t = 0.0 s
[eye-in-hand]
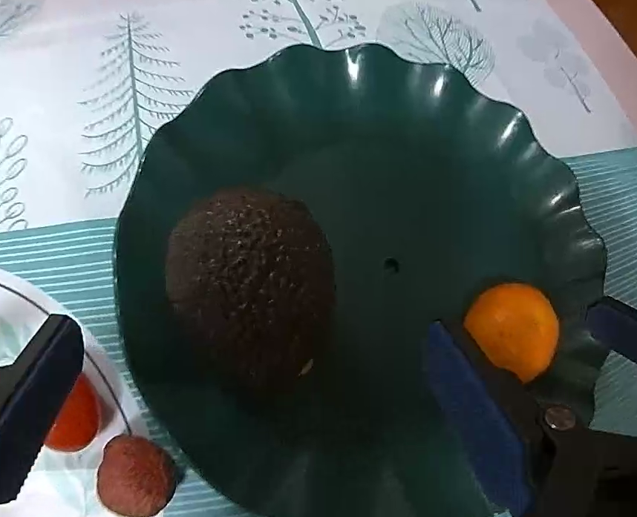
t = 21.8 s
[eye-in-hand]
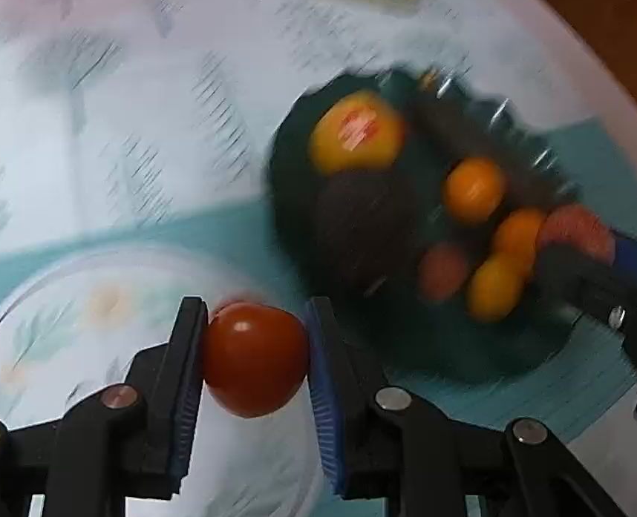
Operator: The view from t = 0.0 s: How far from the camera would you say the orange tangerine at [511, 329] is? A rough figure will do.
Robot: ~0.18 metres
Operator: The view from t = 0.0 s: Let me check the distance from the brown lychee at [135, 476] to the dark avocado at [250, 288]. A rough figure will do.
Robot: ~0.08 metres
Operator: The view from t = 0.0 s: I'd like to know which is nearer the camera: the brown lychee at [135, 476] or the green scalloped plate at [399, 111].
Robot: The brown lychee
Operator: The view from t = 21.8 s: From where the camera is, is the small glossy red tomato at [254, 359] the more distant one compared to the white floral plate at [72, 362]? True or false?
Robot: False
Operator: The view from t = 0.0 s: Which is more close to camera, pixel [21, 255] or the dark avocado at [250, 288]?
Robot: The dark avocado at [250, 288]
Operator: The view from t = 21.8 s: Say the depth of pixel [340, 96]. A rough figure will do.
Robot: ~0.31 metres
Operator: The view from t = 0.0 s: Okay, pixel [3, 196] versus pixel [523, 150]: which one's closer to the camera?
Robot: Pixel [3, 196]
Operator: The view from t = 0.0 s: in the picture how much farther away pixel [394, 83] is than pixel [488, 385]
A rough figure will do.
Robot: ~0.14 metres
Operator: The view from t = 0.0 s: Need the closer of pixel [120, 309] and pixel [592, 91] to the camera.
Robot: Pixel [120, 309]
